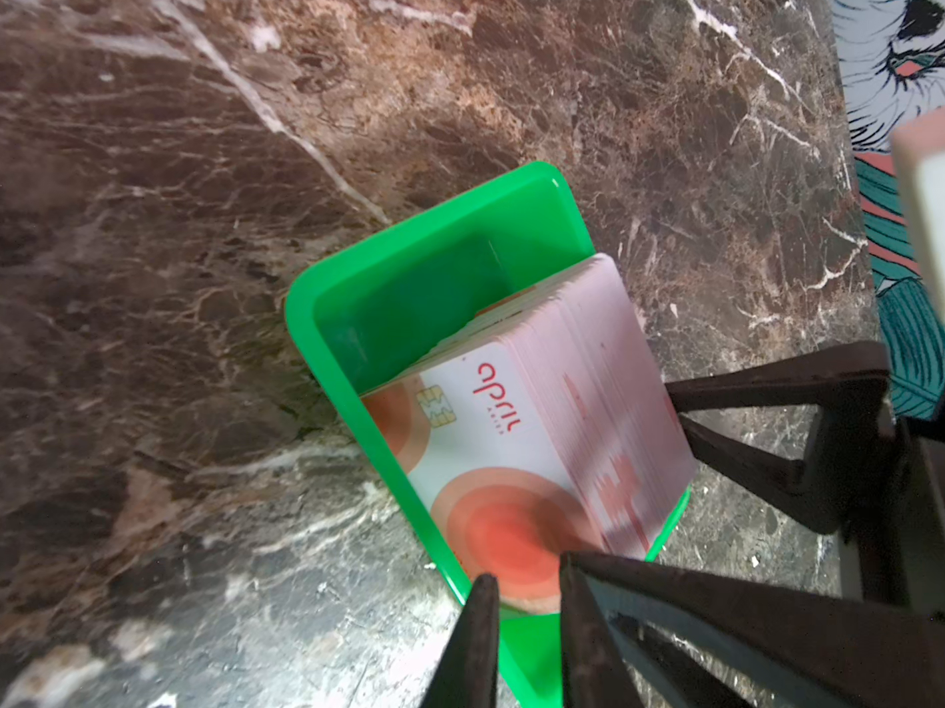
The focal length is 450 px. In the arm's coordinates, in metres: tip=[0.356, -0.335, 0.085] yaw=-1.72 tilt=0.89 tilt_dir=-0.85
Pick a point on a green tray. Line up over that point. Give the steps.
Green tray: at (399, 291)
Spot straight below the gripper: (402, 537)
Offset right in the image ≈ -0.007 m
Offset up in the image ≈ 0.075 m
Image right, in the arm's axes = (cos(yaw), sin(yaw)) = (cos(-1.72), sin(-1.72)) = (-0.149, -0.989)
Image up, in the arm's axes = (-sin(yaw), cos(yaw)) = (0.989, -0.149)
Move = offset right × image right + offset up × image up = -0.007 × (-0.149, -0.989) + 0.075 × (0.989, -0.149) = (0.075, -0.004) m
New position = tip + move = (0.356, -0.335) + (0.075, -0.004) = (0.431, -0.339) m
Distance to move = √(0.075² + (-0.004)²) = 0.075 m
Lined up before the move (within 0.02 m)? 0.075 ≥ 0.02, so no
